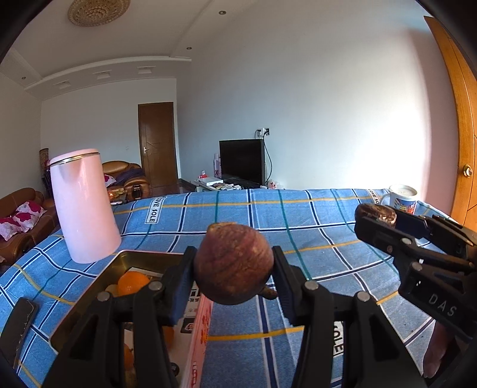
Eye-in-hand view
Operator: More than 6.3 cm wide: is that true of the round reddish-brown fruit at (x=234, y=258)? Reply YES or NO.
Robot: NO
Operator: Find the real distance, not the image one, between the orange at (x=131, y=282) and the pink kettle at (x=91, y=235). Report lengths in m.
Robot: about 0.179 m
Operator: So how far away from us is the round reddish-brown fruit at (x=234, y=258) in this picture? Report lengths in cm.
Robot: about 8.6 cm
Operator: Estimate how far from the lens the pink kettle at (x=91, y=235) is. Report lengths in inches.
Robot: about 10.5 in
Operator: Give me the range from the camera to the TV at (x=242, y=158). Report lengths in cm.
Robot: about 184.1 cm
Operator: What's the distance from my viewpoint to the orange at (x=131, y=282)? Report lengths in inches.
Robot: about 6.9 in
